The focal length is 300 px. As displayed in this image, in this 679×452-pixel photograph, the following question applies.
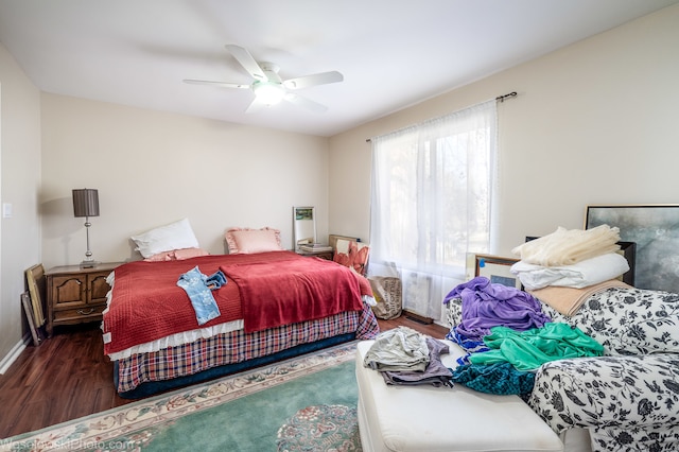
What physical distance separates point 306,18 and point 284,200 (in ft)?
9.96

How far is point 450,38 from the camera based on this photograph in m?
2.21

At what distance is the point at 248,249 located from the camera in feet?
13.4

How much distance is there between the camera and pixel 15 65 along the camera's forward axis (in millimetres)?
2527

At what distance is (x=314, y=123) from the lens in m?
4.36

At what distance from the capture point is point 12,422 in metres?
1.74

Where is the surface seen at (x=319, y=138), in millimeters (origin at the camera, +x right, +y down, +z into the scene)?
(-332, -1482, 5113)

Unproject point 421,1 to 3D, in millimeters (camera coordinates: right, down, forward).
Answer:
(497, -1357, 1826)

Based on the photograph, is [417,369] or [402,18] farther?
[402,18]

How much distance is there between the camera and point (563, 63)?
2324 millimetres

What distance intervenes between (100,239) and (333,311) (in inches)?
115

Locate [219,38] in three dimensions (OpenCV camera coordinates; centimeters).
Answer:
(-88, -137, 221)

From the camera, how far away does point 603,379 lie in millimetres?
1092

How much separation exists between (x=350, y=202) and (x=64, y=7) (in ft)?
11.5

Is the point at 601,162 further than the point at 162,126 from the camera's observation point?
No

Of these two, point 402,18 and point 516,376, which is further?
point 402,18

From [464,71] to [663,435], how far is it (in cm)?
270

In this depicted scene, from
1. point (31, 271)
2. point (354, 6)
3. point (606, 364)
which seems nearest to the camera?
point (606, 364)

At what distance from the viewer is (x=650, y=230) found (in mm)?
1891

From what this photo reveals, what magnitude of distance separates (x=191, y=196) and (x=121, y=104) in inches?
50.9

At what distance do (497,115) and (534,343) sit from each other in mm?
2073

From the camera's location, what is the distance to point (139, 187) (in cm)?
371

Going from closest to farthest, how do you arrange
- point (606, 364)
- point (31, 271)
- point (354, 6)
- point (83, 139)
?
point (606, 364) < point (354, 6) < point (31, 271) < point (83, 139)
